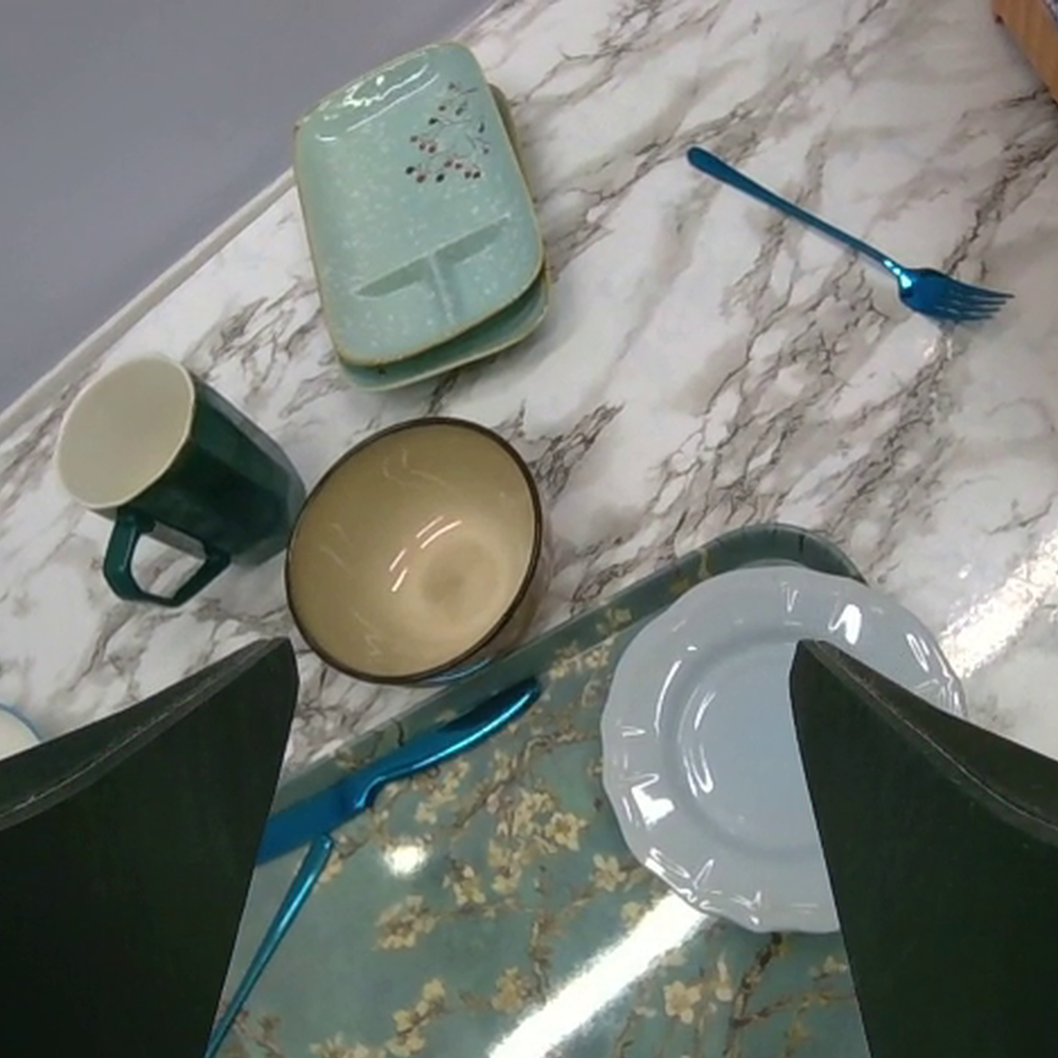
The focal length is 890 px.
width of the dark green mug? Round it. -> 9 centimetres
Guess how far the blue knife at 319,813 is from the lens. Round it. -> 43 centimetres
